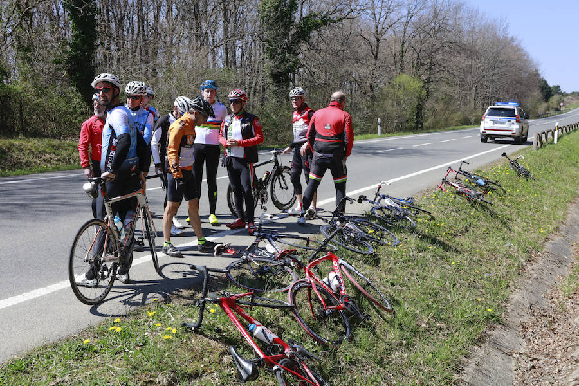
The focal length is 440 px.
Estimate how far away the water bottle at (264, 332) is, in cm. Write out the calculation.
Endpoints: (249, 324), (273, 341)
True size ~ 22.7 cm
Size in the image = sqrt((273 - 249)**2 + (341 - 324)**2) = 29 px
Depth = focal length * true size / size in the image = 440 * 22.7 / 29 = 344.4 cm
